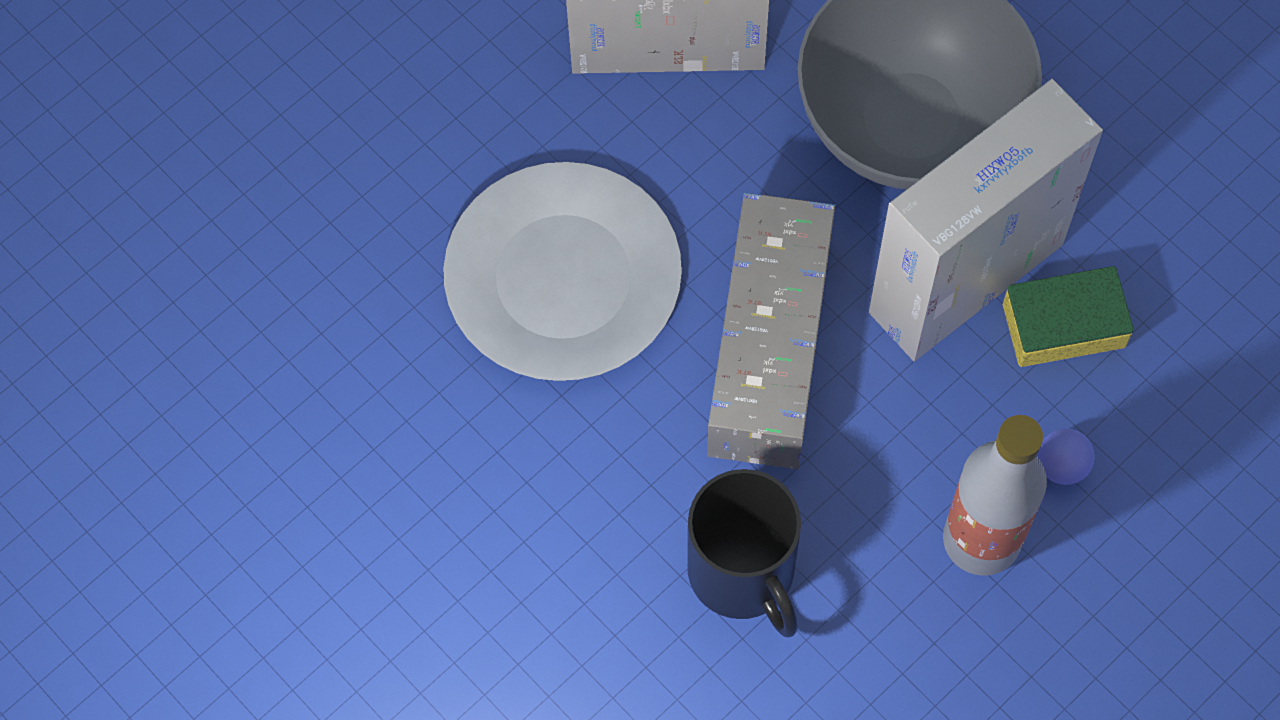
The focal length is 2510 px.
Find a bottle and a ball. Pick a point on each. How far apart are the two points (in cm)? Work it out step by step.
Bottle: pixel (997, 499), depth: about 175.9 cm
Ball: pixel (1066, 456), depth: about 189.2 cm
Difference across the image: about 7.5 cm
Depth difference = 189.2 - 175.9 = 13.3 cm
Straight-line distance = sqrt(difference across the image^2 + depth difference^2) = sqrt(7.5^2 + 13.3^2) = 15.3 cm
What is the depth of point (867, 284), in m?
1.991
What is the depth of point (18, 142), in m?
2.047
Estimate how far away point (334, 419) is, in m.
1.955
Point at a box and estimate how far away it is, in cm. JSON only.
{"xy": [982, 219], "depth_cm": 178.4}
